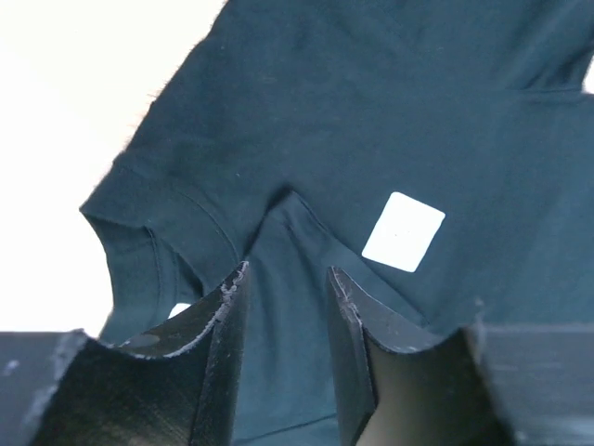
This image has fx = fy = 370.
Where along the depth axis is the surface at (x=507, y=112), counting from the camera? Give it in cm. Roughly is fine.
=> The surface at (x=507, y=112) sits about 25 cm away.
Work out whether the surface at (x=343, y=111) or the surface at (x=327, y=343) is the more distant one.
=> My answer is the surface at (x=327, y=343).
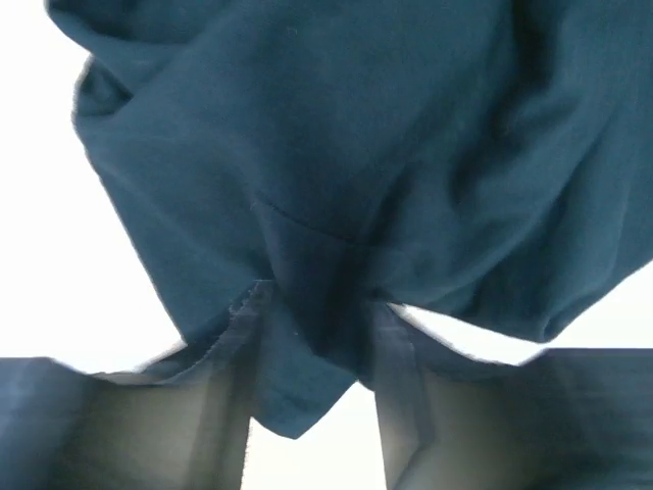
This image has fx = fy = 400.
Where along the depth axis is the surface at (x=346, y=458), counting from the camera? Give it in cm. Roughly is fine.
=> The surface at (x=346, y=458) sits about 21 cm away.
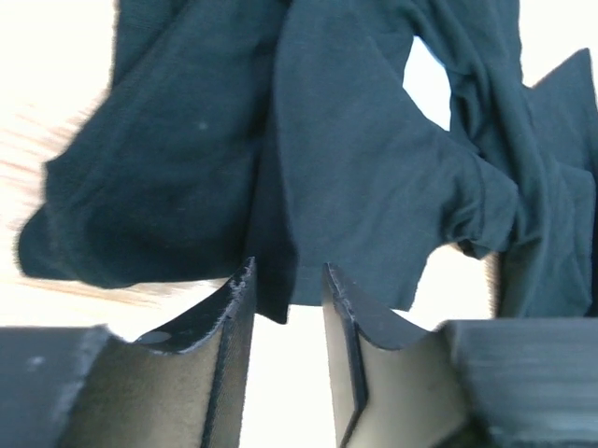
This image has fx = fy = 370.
Where along the depth axis is the surface at (x=121, y=312), counting from the camera? Give it in cm. Roughly is fine.
=> The surface at (x=121, y=312) sits about 14 cm away.
